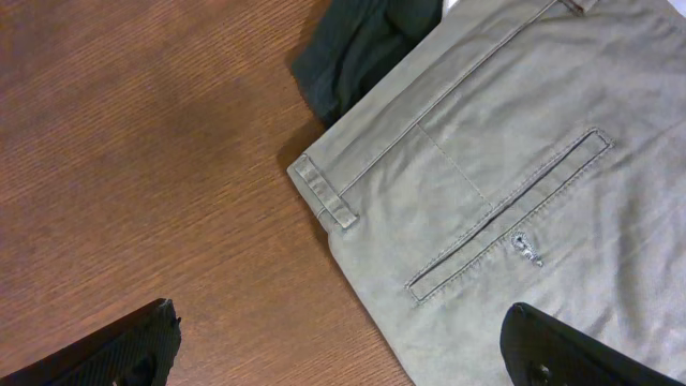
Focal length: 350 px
the trousers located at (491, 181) sideways correction:
Right 9 cm
forward reach from the fingertips to the trousers:
12 cm
Image vertical correction to aim the jaws at the black garment located at (370, 31):
Up
TCP lateral offset to the black garment located at (370, 31):
Right 2 cm
